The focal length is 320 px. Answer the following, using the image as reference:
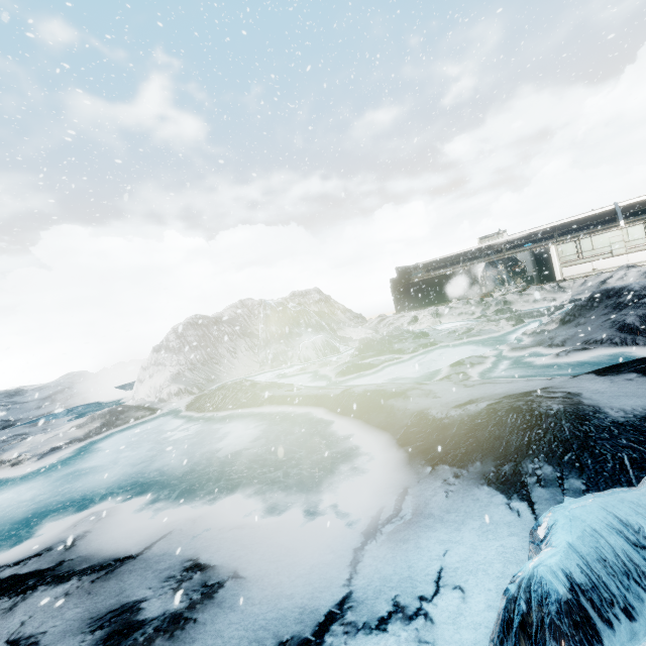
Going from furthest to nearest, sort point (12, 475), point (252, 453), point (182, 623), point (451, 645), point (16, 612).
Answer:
point (12, 475)
point (252, 453)
point (16, 612)
point (182, 623)
point (451, 645)

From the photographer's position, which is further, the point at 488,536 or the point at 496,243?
the point at 496,243

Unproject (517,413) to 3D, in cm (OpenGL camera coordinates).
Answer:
(321, -149, -533)

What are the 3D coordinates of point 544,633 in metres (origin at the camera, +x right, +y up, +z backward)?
(1.57, -2.20, -2.29)

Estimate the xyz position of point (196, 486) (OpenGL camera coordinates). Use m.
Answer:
(-2.97, -3.82, -7.57)

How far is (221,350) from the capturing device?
24766 millimetres

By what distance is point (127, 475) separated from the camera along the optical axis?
941cm

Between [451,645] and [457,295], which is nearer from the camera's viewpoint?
[451,645]

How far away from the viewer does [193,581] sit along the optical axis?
13.5 feet

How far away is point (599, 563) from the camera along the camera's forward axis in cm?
243

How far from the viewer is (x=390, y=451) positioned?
257 inches

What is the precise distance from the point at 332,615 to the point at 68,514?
24.9 feet

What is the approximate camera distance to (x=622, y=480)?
382cm

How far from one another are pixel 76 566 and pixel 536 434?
24.1ft

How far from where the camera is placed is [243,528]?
17.1 feet

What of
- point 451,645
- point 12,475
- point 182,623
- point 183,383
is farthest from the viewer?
point 183,383

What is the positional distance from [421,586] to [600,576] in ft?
5.31

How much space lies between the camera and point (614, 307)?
11062mm

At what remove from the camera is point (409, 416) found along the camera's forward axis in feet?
24.4

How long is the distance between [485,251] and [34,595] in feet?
108

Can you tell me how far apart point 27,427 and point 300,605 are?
2527 centimetres

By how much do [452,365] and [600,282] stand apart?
15.5m

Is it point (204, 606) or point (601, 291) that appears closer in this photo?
point (204, 606)
